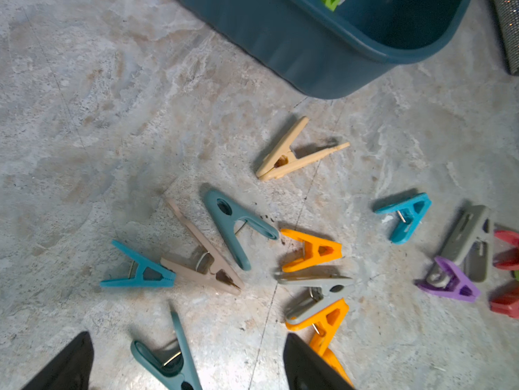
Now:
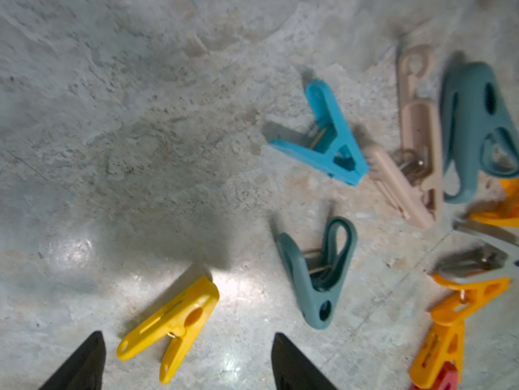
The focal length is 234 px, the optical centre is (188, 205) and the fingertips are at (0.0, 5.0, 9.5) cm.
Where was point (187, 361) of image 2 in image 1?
out of view
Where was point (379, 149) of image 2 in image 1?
[164, 260]
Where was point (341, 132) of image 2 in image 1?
[138, 260]
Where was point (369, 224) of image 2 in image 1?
[207, 304]
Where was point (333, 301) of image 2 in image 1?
[191, 379]
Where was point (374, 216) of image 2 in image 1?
[207, 297]
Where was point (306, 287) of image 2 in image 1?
[161, 378]
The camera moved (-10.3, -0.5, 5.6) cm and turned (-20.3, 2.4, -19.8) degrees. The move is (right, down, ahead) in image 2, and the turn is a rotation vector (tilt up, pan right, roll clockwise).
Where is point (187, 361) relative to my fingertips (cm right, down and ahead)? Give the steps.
In image 1: out of view, so can't triangulate
Estimated depth ~ 13.1 cm
Right of the camera ~ 0.0 cm
Down from the camera ~ 8.2 cm
From the fingertips = (right, down, depth) - fingertips = (0.0, 8.2, 13.1) - (0.0, 5.0, 9.5) = (0.0, 3.2, 3.6) cm
Between the fingers? no
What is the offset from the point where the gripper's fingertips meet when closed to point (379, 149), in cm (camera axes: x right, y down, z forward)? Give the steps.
In image 1: (164, 260)
Lens distortion: small
Corrected for the turn = (164, 260) rotated by (20.3, -2.4, 19.8) degrees = (152, 165)
Shift in x = 152 - 379 = -227 px
Pixels from centre = 152 - 188 = -36 px
Depth = (focal length * move right - pixels from centre * move ahead) / shift = (234 * (-10.3) - (-36) * 5.6) / (-227) = (-2410.2 - (-201.6)) / (-227) = -2208.6 / (-227) = 9.7 cm
Right of the camera = (x - centre x) * depth / focal length = (379 - 188) * 9.7 / 234 = 7.9 cm
Down from the camera = (y - centre y) * depth / focal length = (149 - 205) * 9.7 / 234 = -2.3 cm
From the fingertips = (right, down, depth) - fingertips = (7.9, -2.3, 9.7) - (0.0, 5.0, 9.5) = (7.9, -7.3, 0.2) cm
Between the fingers? no
